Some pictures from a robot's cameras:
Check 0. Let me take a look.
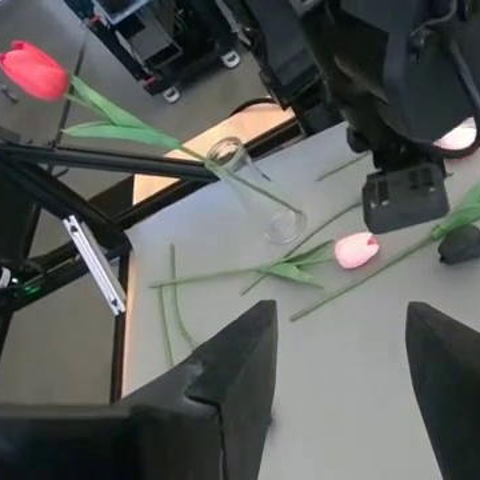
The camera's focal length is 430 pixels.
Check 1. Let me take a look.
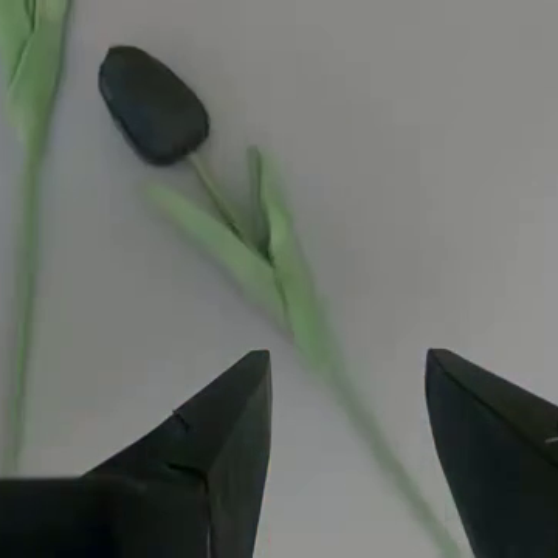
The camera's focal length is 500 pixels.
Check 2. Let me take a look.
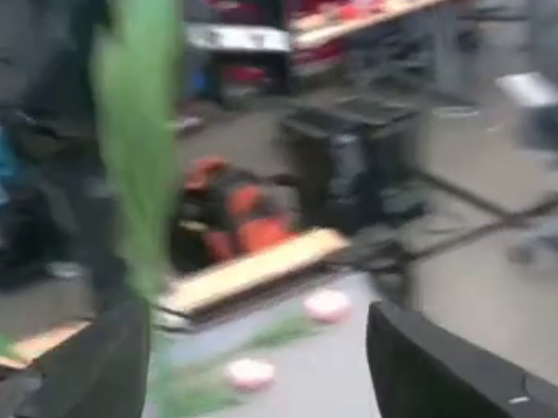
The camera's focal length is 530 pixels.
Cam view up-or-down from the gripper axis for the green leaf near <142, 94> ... up
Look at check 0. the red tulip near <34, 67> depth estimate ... 13 inches
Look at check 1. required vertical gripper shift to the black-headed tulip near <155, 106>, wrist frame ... up by 2 inches
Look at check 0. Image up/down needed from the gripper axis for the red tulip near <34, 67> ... up
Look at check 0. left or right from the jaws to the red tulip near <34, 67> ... left
